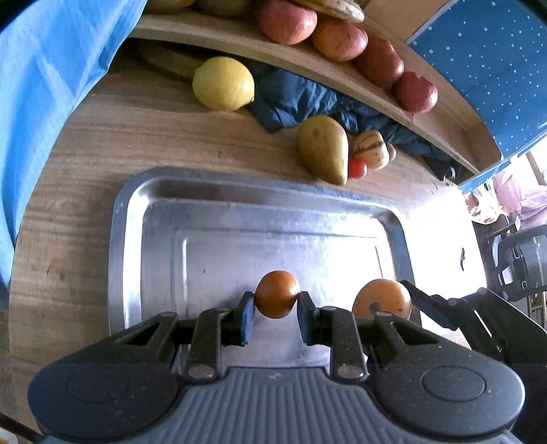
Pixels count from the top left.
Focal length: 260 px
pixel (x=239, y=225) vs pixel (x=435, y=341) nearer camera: pixel (x=435, y=341)
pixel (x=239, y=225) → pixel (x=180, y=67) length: 185 mm
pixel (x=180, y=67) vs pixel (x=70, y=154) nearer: pixel (x=70, y=154)
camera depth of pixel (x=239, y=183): 198 mm
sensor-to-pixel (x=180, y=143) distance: 205 mm
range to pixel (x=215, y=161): 215 mm
